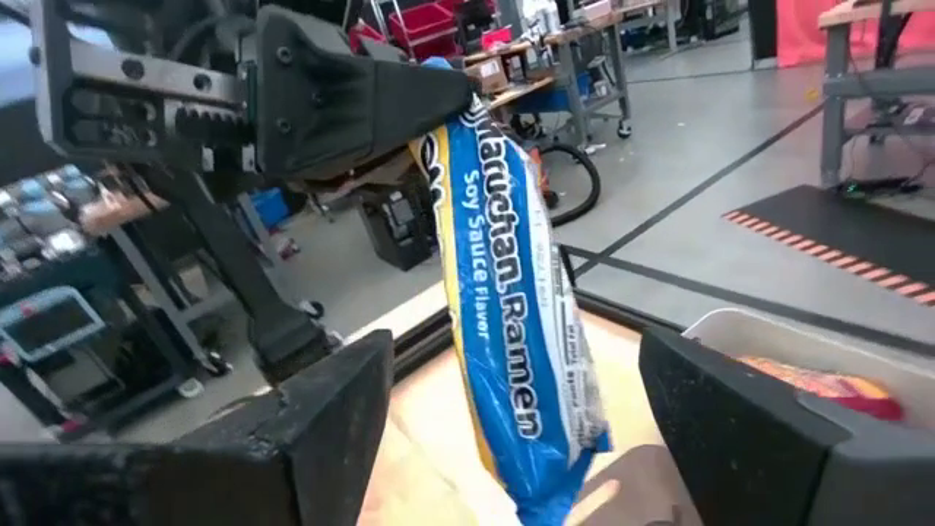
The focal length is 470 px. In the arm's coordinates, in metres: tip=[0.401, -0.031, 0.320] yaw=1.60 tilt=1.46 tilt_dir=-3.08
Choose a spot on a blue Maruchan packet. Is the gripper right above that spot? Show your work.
Blue Maruchan packet: at (507, 314)
Spot straight below the gripper: (560, 469)
Gap right in the image ≈ -0.002 m
Gap up in the image ≈ 0.027 m
Image right, in the arm's axes = (cos(yaw), sin(yaw)) = (cos(1.60), sin(1.60)) = (-0.029, 1.000)
Image up, in the arm's axes = (-sin(yaw), cos(yaw)) = (-1.000, -0.029)
Move = gap right · image right + gap up · image up = -0.002 · (-0.029, 1.000) + 0.027 · (-1.000, -0.029) = (-0.027, -0.003) m
New position = tip + move = (0.401, -0.031) + (-0.027, -0.003) = (0.374, -0.034) m
Length of the move = √((-0.027)² + (-0.003)²) = 0.027 m
Lined up (within 0.02 m)? 0.027 ≥ 0.02, so no
